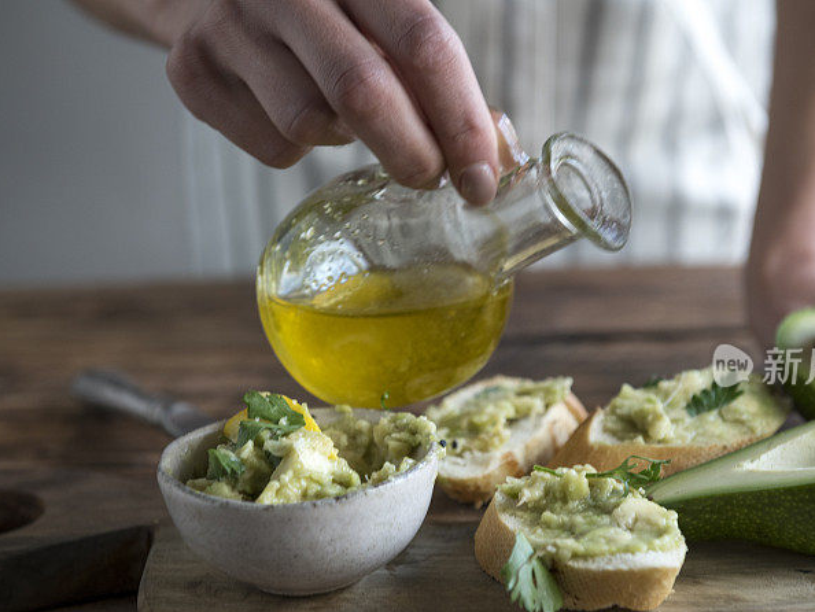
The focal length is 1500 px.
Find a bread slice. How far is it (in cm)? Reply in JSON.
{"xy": [618, 453], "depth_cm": 59.4}
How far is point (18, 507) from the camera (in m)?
0.621
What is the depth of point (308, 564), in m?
0.509
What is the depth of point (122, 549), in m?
0.576
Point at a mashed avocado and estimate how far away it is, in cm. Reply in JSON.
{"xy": [313, 454], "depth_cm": 51.2}
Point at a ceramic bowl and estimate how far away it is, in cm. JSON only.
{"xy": [299, 524], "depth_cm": 49.8}
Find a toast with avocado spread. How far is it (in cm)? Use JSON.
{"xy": [677, 423], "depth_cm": 61.9}
